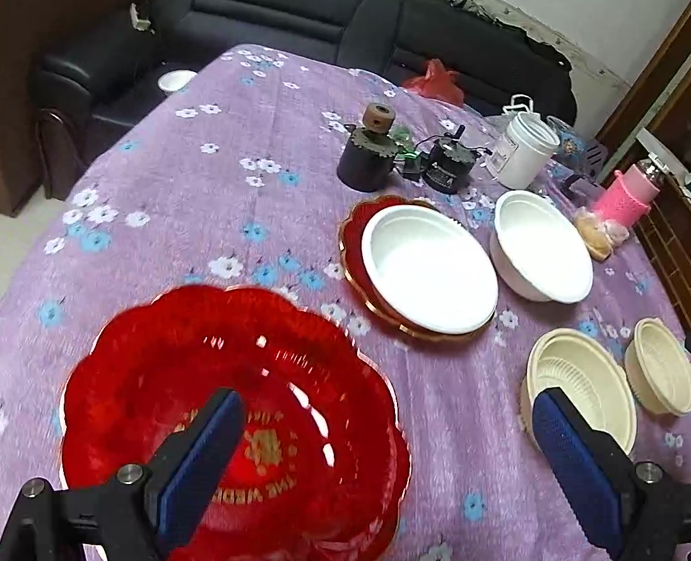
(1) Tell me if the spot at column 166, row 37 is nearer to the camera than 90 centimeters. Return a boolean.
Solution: false
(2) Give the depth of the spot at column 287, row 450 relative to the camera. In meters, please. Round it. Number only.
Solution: 0.24
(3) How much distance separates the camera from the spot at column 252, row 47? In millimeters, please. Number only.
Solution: 599
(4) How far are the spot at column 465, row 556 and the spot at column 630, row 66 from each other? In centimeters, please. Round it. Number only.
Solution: 217
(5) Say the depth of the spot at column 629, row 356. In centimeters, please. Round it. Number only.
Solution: 38
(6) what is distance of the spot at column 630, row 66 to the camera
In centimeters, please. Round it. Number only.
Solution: 135
